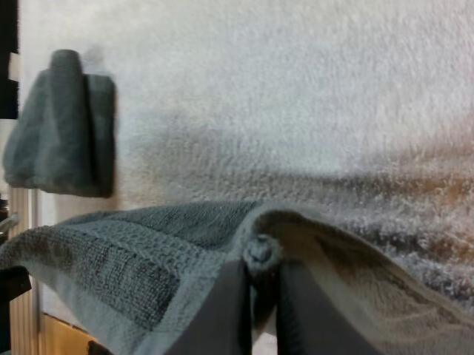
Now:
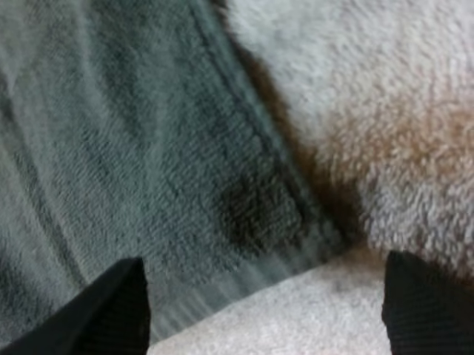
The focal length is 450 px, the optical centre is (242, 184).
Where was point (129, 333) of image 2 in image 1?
on the gripper
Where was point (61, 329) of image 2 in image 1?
on the gripper
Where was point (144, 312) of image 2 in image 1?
on the gripper
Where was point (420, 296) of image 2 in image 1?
on the gripper
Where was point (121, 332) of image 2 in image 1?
on the gripper
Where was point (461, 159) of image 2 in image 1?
out of view
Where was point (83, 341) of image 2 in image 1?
on the gripper
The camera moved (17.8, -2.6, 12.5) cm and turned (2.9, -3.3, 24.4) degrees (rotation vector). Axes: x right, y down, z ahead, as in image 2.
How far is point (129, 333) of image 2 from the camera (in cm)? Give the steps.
In image 1: it moves with the camera, so can't triangulate
Depth ≈ 9.7 cm
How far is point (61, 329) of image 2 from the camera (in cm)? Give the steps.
In image 1: it moves with the camera, so can't triangulate
Depth ≈ 7.4 cm
